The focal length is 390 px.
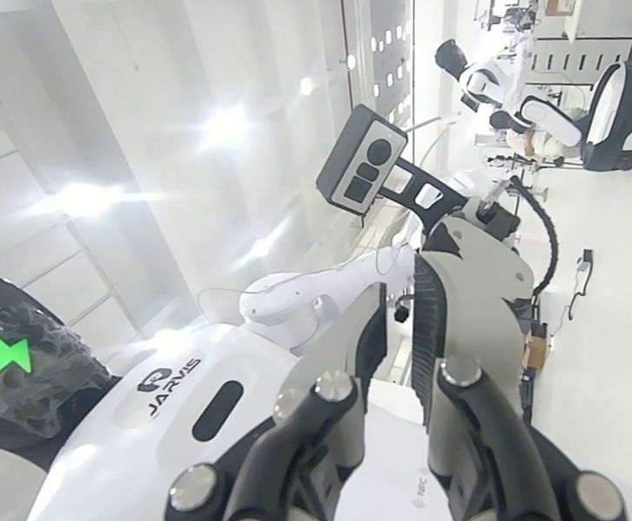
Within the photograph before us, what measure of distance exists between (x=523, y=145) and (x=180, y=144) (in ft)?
12.031

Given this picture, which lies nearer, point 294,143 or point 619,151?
point 619,151

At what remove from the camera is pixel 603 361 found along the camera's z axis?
2.285 metres

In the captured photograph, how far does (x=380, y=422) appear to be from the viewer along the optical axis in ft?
1.447

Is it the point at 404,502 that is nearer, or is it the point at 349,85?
the point at 404,502

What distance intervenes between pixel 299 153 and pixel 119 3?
8.678 ft

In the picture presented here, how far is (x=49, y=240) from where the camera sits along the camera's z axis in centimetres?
410.1

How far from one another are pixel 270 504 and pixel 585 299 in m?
3.767

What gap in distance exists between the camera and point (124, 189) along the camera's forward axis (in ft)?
14.758

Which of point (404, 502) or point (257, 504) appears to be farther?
point (404, 502)

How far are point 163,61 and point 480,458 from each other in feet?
16.906

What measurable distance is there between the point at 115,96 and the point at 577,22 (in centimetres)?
400.8

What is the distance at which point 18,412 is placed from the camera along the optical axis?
20.75 inches

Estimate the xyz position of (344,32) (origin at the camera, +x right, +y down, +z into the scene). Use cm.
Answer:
(55.6, -373.6, 657.5)

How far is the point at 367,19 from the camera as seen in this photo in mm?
6531

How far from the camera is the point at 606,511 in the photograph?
0.180ft

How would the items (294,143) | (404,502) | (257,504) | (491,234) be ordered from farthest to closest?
1. (294,143)
2. (404,502)
3. (491,234)
4. (257,504)

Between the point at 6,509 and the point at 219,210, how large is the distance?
343.4cm

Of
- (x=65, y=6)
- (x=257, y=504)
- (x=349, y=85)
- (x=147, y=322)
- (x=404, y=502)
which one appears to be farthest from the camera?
(x=349, y=85)

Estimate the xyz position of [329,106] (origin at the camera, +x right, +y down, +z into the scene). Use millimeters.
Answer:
(313, -2527, 6573)

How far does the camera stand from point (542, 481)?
0.059 meters

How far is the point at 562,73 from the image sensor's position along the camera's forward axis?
288.0 cm

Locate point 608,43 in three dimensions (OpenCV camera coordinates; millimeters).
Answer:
(2284, -1697, 2686)
